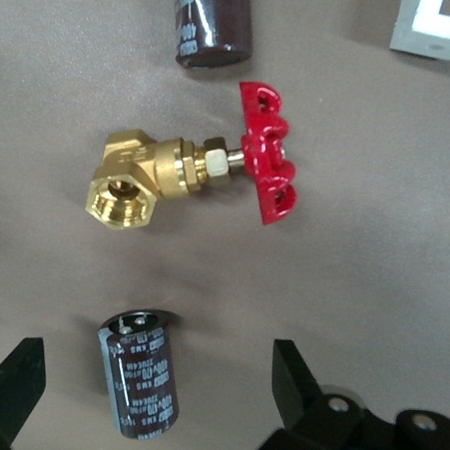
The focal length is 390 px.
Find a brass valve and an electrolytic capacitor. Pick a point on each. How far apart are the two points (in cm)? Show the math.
Brass valve: at (194, 168), depth ≈ 13.9 cm
Electrolytic capacitor: at (141, 372), depth ≈ 15.9 cm
Gap across the image ≈ 8.5 cm
Depth gap = 15.9 − 13.9 = 2.0 cm
Distance = √(gap across the image² + depth gap²) = √(8.5² + 2.0²) = 8.7 cm
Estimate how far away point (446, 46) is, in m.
0.14
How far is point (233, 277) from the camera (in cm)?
17.7
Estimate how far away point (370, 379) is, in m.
0.18
